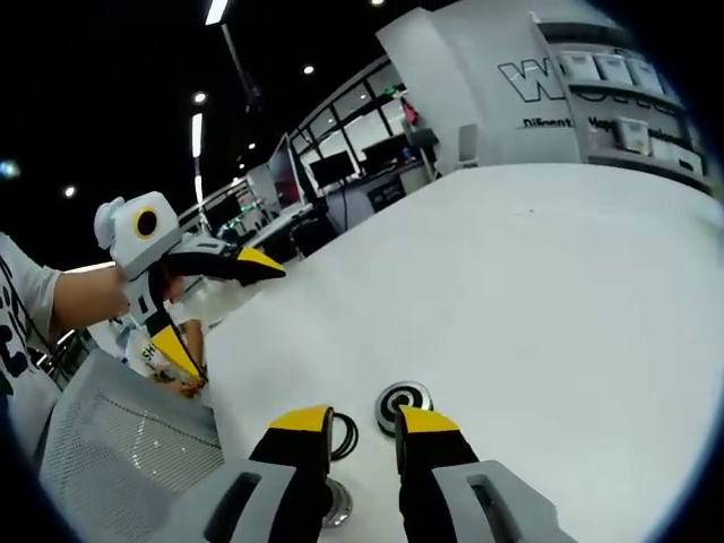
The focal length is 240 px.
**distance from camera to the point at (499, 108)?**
1.40 m

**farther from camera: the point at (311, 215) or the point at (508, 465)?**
The point at (311, 215)

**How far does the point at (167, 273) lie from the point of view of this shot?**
0.19 m

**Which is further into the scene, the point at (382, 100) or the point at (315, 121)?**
The point at (315, 121)

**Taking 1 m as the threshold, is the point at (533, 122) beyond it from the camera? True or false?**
True

